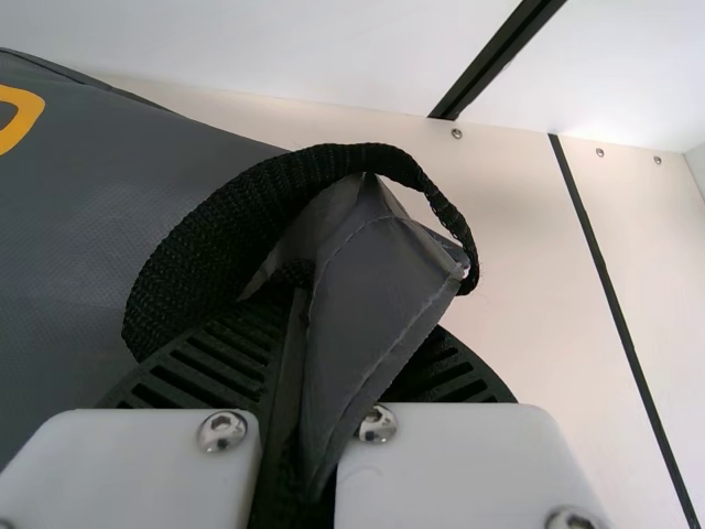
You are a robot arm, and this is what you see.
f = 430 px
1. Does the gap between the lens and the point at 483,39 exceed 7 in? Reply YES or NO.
YES
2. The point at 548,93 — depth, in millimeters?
487 mm
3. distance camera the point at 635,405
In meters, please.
0.449 m
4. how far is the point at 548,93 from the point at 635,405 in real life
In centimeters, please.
35.3 cm
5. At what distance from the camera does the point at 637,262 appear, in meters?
0.537 m
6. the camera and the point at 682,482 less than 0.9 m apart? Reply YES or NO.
YES
